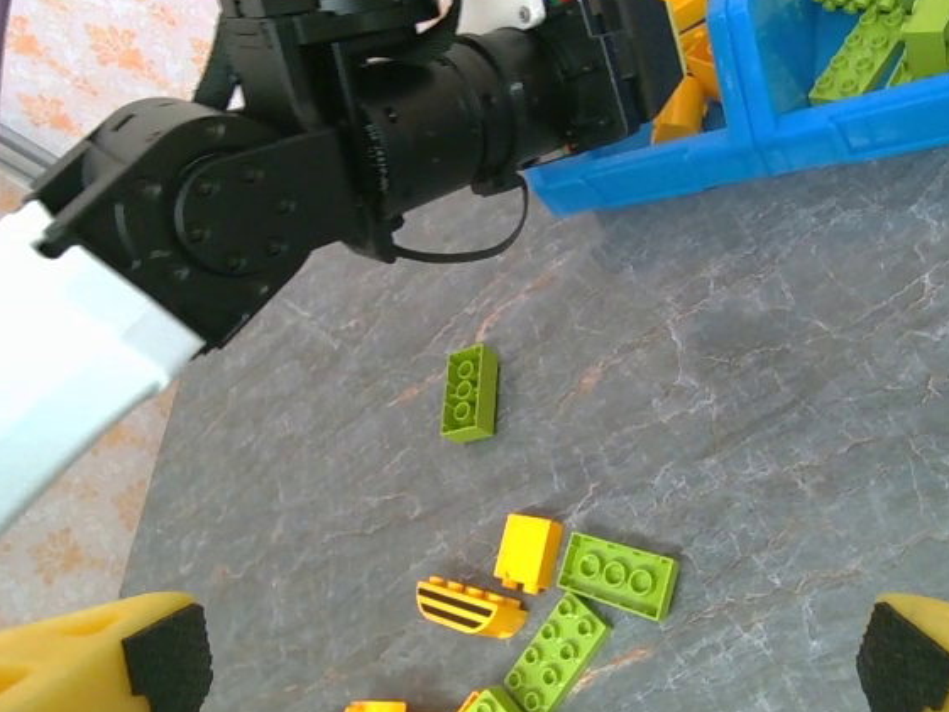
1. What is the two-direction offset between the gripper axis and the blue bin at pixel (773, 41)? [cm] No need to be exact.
13 to the right, 8 up
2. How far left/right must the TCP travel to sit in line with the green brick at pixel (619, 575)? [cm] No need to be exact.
5 to the right
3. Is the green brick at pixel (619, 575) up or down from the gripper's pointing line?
down
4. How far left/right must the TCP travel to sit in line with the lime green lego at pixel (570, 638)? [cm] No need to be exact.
2 to the right
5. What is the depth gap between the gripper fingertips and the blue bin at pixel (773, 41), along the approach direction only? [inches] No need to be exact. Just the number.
13
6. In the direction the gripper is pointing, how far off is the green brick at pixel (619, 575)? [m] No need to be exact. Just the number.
0.21
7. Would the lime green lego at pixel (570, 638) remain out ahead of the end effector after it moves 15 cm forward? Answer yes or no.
Yes.
